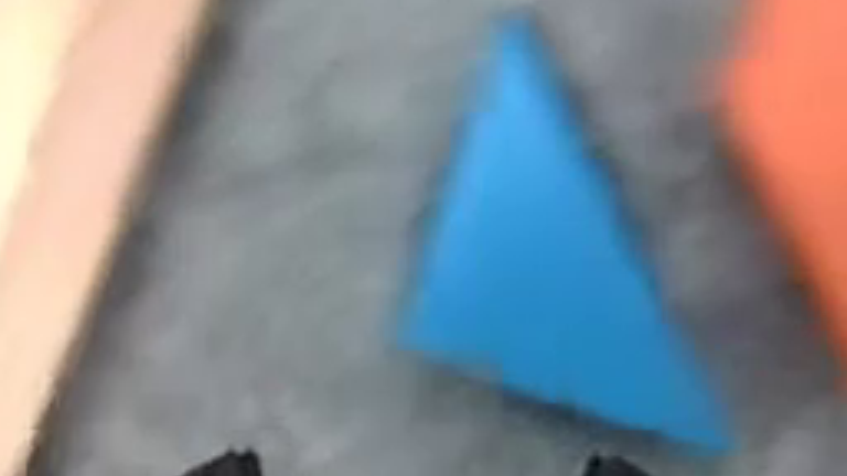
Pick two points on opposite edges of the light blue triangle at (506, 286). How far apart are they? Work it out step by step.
Actual size ~ 2.5 cm
Endpoints: (400, 337), (630, 228)
Size in the image = sqrt((630 - 400)**2 + (337 - 228)**2) = 255 px
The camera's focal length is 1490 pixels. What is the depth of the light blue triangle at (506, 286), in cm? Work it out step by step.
Distance = focal length * actual size / size in the image = 1490 * 2.5 / 255 = 14.6 cm
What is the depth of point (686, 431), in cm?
14.7
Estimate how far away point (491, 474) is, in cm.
15.5
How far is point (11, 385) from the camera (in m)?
0.144
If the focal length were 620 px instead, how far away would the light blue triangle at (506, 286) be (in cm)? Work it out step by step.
Distance = focal length * actual size / size in the image = 620 * 2.5 / 255 = 6.1 cm
